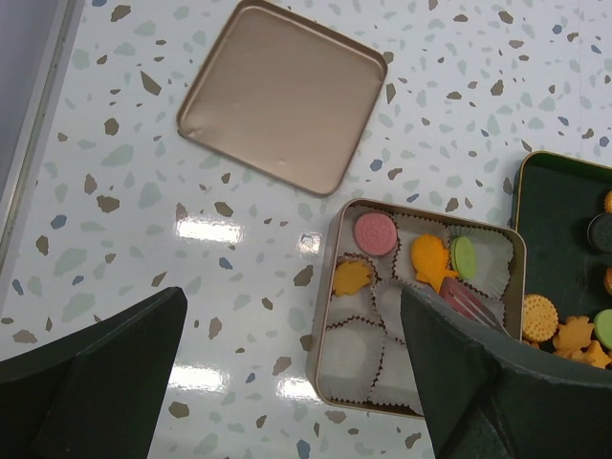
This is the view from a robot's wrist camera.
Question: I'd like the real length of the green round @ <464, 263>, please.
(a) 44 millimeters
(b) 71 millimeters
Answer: a

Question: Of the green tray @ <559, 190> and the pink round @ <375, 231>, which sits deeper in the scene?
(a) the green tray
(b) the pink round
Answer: a

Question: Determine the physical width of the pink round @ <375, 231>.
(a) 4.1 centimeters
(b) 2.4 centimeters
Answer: a

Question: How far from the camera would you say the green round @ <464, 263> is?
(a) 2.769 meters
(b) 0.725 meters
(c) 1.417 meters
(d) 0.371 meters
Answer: d

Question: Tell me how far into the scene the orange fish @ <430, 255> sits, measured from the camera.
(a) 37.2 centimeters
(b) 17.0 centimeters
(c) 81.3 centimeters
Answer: a

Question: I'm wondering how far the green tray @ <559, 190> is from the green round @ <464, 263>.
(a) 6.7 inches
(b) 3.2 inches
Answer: a

